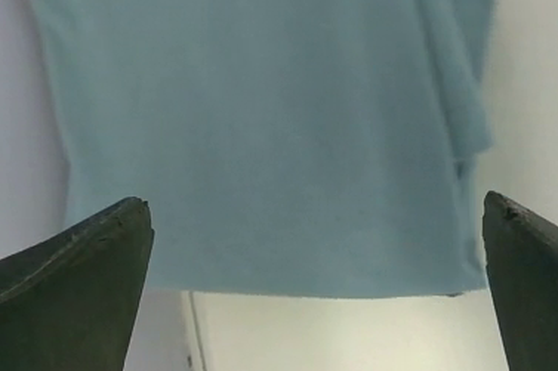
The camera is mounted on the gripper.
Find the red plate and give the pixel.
Not visible.
Give the pixel coordinates of a folded blue-grey t-shirt.
column 258, row 62
